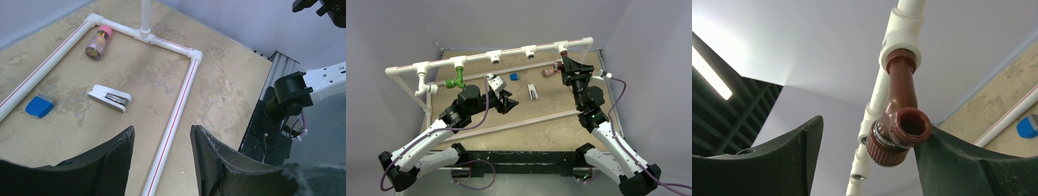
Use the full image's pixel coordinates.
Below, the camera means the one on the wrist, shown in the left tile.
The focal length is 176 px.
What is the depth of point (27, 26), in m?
0.542
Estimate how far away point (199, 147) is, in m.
0.130
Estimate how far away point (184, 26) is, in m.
0.674
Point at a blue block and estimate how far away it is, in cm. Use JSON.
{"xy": [39, 106], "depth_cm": 40.5}
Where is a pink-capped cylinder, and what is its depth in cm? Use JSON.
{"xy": [98, 41], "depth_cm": 50.8}
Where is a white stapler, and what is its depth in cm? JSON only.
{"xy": [110, 98], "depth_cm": 43.9}
